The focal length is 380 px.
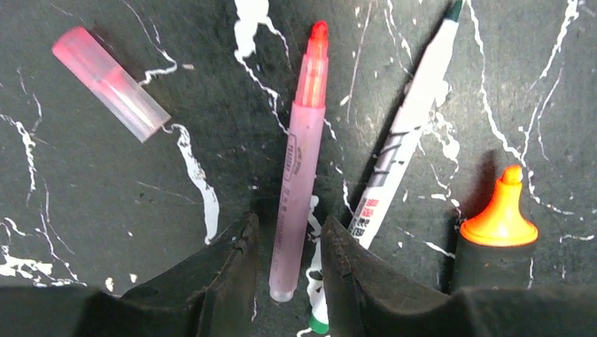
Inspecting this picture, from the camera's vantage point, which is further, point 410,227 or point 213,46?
point 410,227

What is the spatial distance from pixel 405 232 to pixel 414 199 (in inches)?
0.58

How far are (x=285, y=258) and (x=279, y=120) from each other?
0.052 m

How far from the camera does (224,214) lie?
150mm

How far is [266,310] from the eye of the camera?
0.553ft

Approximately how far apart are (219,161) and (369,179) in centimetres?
5.5

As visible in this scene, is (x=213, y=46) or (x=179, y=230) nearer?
(x=213, y=46)

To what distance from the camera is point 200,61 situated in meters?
0.127

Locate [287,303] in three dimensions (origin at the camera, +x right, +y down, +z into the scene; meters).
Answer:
(-0.005, 0.059, 0.167)

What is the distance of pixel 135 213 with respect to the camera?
15.0cm

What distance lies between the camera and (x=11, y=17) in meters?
0.122

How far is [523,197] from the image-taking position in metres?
0.145

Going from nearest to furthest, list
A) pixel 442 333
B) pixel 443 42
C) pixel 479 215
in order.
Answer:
1. pixel 442 333
2. pixel 443 42
3. pixel 479 215

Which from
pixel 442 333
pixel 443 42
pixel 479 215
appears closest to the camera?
pixel 442 333

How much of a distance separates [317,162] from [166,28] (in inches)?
2.60

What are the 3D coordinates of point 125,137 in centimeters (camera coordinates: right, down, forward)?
(-6.3, -1.1, 13.8)

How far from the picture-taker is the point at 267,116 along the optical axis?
0.440ft

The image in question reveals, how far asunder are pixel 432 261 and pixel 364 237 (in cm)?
3.7

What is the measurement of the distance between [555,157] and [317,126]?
0.292 feet

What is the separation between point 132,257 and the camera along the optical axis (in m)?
0.158

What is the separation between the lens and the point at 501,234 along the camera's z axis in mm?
134

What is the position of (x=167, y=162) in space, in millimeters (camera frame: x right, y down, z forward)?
(-48, -2, 141)
